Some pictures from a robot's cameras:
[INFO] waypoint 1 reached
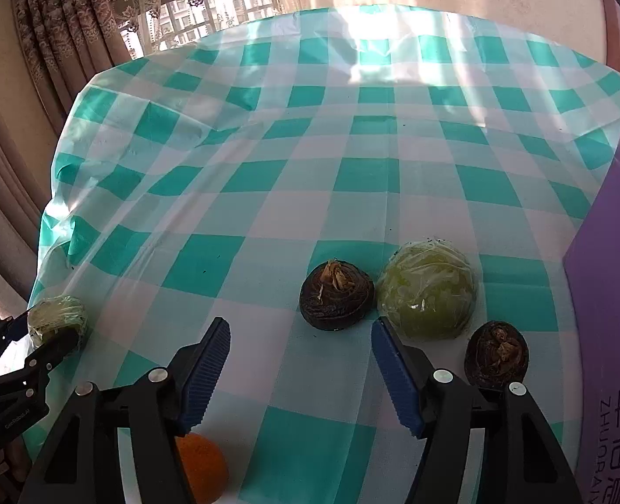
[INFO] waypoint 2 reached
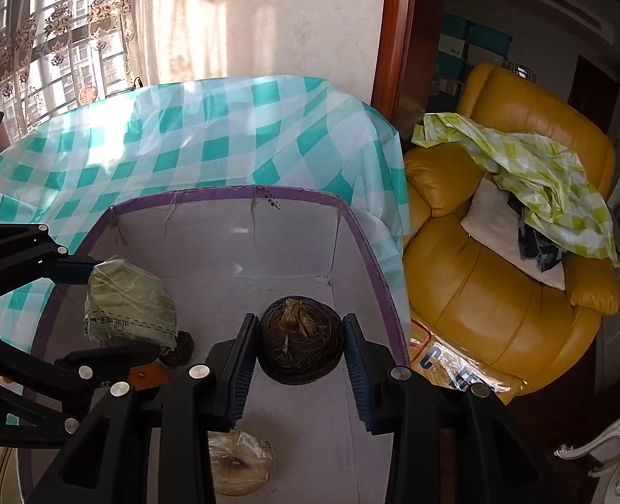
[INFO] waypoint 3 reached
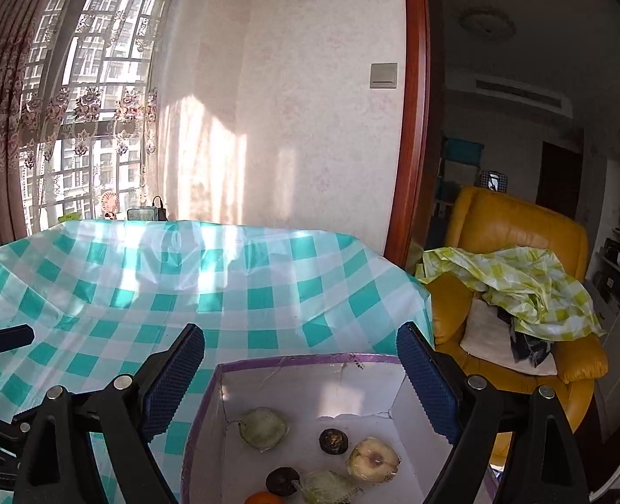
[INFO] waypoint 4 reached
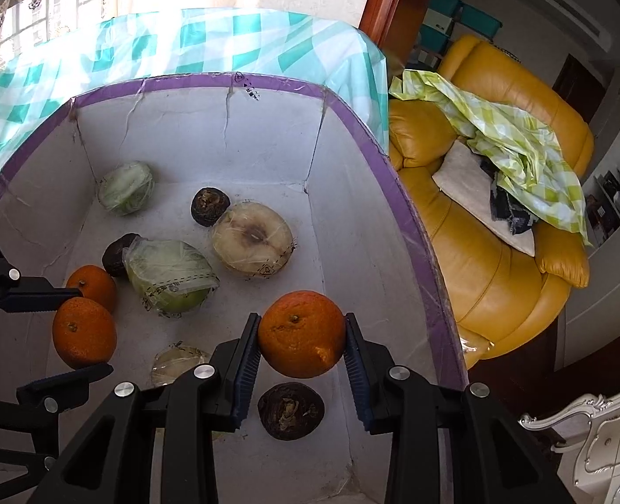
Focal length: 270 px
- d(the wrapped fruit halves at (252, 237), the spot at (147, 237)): 10.4cm
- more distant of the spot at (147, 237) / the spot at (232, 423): The spot at (147, 237)
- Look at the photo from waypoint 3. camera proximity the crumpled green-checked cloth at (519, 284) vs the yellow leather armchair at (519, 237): The crumpled green-checked cloth
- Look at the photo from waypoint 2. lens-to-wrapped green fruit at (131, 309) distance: 12.0cm
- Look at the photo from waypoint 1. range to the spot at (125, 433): 11.1cm
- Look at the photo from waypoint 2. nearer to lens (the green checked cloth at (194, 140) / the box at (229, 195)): The box
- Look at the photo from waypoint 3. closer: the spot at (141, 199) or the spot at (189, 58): The spot at (189, 58)
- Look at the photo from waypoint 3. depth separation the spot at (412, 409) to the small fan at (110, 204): 57.5cm
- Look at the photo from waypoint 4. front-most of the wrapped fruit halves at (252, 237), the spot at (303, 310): The spot at (303, 310)
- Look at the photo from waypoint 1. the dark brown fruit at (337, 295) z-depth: 13.3cm
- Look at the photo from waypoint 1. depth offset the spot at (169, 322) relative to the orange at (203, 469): 8.4cm
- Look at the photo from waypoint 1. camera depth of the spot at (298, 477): 9.3cm
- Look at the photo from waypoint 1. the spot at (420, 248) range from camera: 13.2cm
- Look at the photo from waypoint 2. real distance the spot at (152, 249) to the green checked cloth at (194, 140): 33.4cm
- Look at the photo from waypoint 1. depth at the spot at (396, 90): 36.0cm
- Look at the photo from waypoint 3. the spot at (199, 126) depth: 97.0cm
